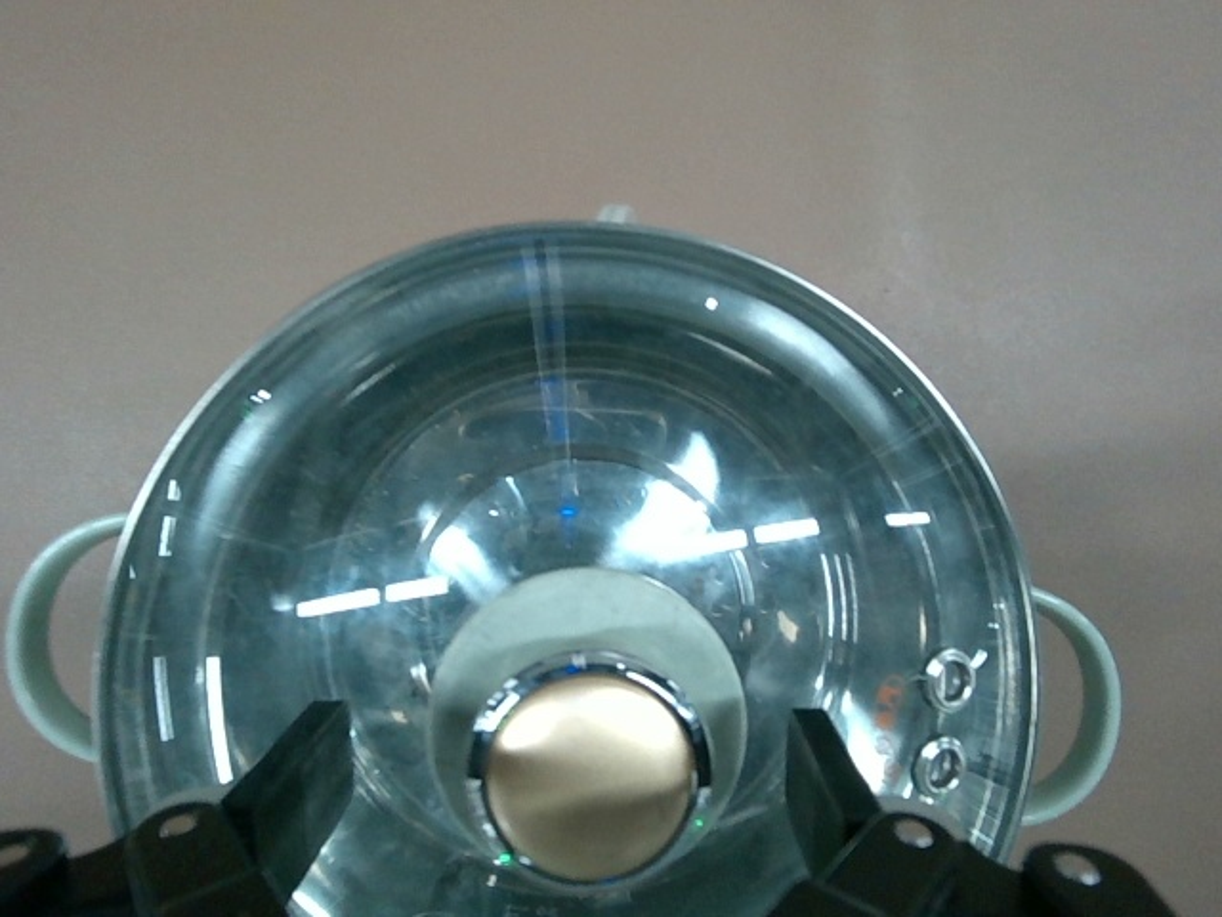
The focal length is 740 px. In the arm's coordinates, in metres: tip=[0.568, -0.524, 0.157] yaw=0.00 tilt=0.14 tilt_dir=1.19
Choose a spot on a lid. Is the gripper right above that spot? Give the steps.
Lid: pixel (575, 497)
Spot straight below the gripper: (570, 746)
Error right in the picture ≈ 0.002 m
Error up in the picture ≈ 0.056 m
Picture right, in the arm's axes = (cos(yaw), sin(yaw)) = (cos(0.00), sin(0.00)) = (1.000, 0.000)
Picture up, in the arm's axes = (-sin(yaw), cos(yaw)) = (0.000, 1.000)
Move = error right · picture right + error up · picture up = 0.002 · (1.000, 0.000) + 0.056 · (0.000, 1.000) = (0.002, 0.056) m
New position = tip + move = (0.568, -0.524) + (0.002, 0.056) = (0.570, -0.468) m
Distance to move = √(0.002² + 0.056²) = 0.056 m
Lined up (within 0.02 m)? 0.056 ≥ 0.02, so no
